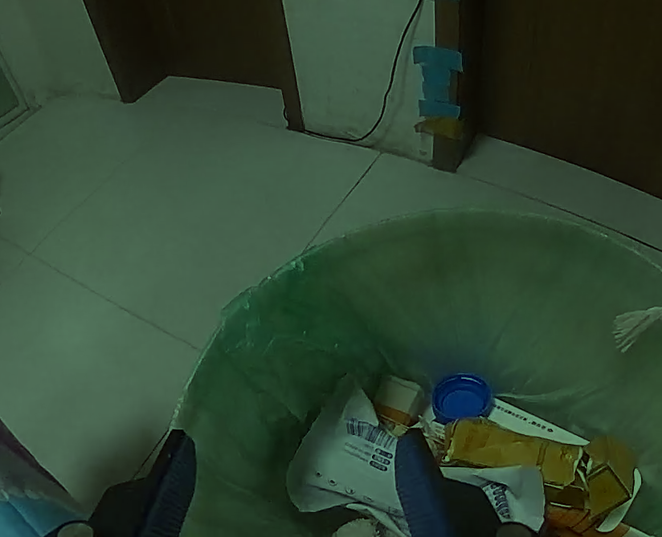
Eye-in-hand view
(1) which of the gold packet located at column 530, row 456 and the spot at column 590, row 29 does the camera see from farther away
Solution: the spot at column 590, row 29
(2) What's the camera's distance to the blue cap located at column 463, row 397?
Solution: about 29.8 centimeters
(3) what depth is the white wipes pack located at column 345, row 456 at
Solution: about 24.1 centimeters
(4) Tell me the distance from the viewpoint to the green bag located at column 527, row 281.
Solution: about 23.4 centimeters
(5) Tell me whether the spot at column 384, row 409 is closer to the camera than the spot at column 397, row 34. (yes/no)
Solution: yes
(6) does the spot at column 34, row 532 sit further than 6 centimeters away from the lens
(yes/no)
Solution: yes
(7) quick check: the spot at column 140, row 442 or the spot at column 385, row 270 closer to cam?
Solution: the spot at column 385, row 270
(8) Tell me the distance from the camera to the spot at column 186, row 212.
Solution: about 132.6 centimeters
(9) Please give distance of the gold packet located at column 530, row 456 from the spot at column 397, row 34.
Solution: about 111.6 centimeters
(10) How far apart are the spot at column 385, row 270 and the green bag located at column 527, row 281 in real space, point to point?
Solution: about 7.3 centimeters
